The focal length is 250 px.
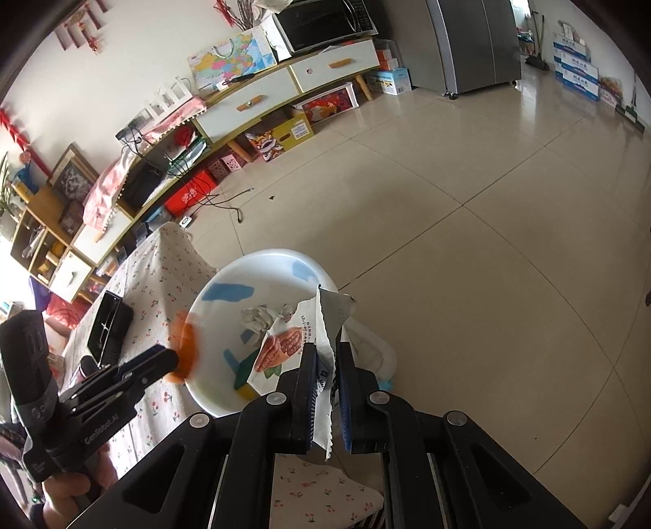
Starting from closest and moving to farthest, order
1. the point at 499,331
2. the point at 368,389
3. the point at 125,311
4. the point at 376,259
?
1. the point at 368,389
2. the point at 125,311
3. the point at 499,331
4. the point at 376,259

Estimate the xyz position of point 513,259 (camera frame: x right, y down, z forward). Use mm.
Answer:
(436, -63, 468)

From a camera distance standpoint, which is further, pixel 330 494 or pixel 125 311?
pixel 125 311

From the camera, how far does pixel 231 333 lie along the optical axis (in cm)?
32.0

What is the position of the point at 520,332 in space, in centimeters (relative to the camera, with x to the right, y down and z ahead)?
(39.3, 9.3, 39.5)

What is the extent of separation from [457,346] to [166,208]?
1.354 meters

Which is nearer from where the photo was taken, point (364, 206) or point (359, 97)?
point (364, 206)

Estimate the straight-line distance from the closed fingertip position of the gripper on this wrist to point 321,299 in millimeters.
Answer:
30

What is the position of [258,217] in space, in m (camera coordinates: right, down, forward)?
(-0.245, -0.247, 0.846)

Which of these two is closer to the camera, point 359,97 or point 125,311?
point 125,311

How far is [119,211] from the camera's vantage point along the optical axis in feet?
2.852

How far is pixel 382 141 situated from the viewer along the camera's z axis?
85.1 centimetres

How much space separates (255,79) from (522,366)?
1.343 meters

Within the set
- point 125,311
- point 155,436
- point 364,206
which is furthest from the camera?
point 364,206

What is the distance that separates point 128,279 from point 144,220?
928 mm

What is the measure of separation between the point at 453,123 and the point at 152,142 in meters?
1.293

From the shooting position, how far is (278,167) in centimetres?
98.7

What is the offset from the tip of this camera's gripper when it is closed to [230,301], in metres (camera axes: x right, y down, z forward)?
(-0.126, -0.017, 0.179)

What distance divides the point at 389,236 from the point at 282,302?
380 millimetres

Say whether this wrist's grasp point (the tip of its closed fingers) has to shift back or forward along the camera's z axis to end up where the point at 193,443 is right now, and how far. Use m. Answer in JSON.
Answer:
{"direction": "back", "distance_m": 0.076}

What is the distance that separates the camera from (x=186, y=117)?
764mm

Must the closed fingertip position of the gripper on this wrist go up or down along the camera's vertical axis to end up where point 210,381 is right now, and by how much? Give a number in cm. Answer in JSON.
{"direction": "down", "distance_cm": 6.9}

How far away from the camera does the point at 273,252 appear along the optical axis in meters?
0.276

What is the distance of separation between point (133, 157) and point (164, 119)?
0.230 m

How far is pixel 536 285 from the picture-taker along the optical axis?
1.376 feet

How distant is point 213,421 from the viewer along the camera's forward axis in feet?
0.215

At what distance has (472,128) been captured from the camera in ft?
2.431
